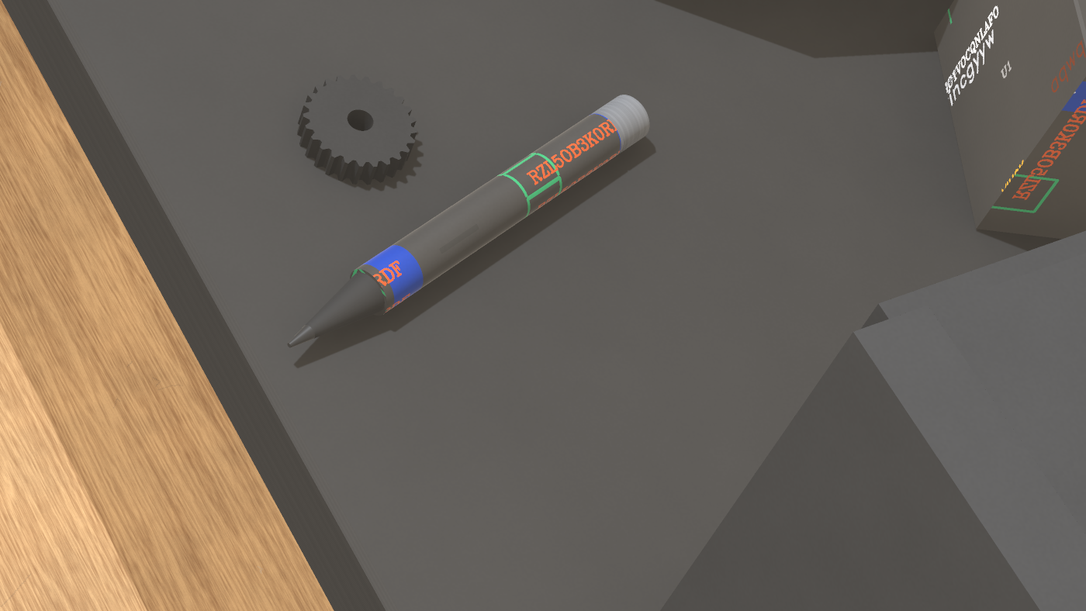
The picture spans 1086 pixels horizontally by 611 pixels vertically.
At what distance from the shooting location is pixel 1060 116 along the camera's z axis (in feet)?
2.113

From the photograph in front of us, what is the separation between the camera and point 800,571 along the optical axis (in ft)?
1.428

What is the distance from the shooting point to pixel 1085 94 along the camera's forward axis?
0.637 metres

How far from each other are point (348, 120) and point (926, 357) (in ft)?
0.874

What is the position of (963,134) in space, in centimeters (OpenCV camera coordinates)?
(12.0, -4.9, 69.8)

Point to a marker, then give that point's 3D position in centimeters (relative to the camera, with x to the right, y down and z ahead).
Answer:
(481, 216), at (-1.6, -2.3, 62.1)

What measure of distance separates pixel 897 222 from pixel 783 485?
0.845 feet

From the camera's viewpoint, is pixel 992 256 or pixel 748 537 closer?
pixel 748 537

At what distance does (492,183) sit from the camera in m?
0.629

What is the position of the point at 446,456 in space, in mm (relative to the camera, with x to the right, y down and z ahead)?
(-23, 37, 592)

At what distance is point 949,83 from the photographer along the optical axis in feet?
2.331

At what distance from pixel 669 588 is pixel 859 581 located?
171mm

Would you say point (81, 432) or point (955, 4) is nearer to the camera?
point (955, 4)

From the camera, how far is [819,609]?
0.434 meters

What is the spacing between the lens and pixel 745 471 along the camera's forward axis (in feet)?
2.017

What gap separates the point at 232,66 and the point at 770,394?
165mm

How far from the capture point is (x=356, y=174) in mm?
628

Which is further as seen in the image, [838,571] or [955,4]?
[955,4]
